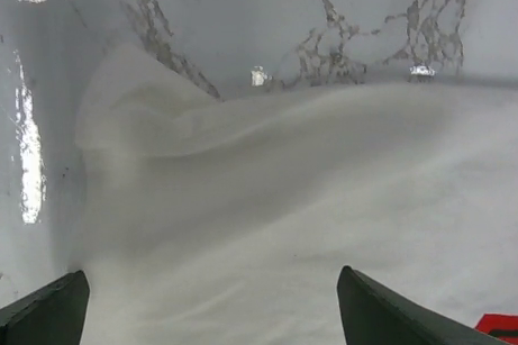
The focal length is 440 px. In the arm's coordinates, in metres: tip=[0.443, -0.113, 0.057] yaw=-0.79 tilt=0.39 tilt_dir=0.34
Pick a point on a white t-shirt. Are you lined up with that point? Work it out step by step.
White t-shirt: at (229, 209)
Spot straight below the gripper: (193, 221)
Offset right in the picture ≈ 0.016 m
Offset up in the picture ≈ 0.004 m
Picture right, in the arm's axes = (cos(yaw), sin(yaw)) = (cos(-0.79), sin(-0.79)) = (0.704, -0.710)
Picture up, in the arm's axes = (-sin(yaw), cos(yaw)) = (0.710, 0.704)
Move = offset right * picture right + offset up * picture up = 0.016 * (0.704, -0.710) + 0.004 * (0.710, 0.704) = (0.014, -0.009) m
Goal = tip + move = (0.443, -0.113) + (0.014, -0.009) = (0.457, -0.122) m
Length of the move = sqrt(0.014^2 + (-0.009)^2) = 0.017 m
Lined up (within 0.02 m)? 0.017 < 0.02, so yes
